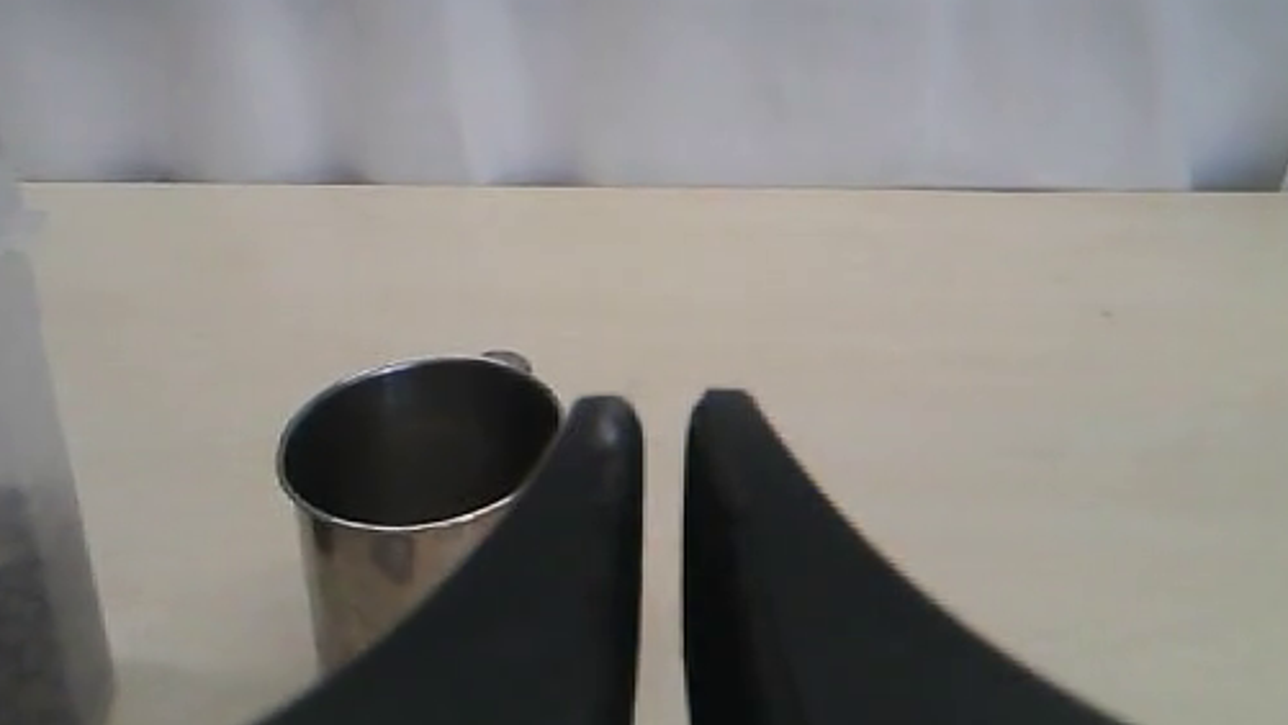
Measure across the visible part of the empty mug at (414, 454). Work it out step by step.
Actual size ≈ 8.6 cm
Endpoints: (304, 559), (515, 359)
Size in the image = √((515 − 304)² + (559 − 359)²) = 291 px
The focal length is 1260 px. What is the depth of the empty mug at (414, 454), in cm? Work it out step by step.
Distance from the camera = focal length × actual size / size in the image = 1260 × 8.6 / 291 = 37.2 cm
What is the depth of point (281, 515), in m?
0.484
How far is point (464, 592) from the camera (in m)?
0.080
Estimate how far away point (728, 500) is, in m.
0.094
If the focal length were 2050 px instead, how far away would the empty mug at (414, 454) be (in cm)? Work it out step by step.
Distance from the camera = focal length × actual size / size in the image = 2050 × 8.6 / 291 = 60.6 cm
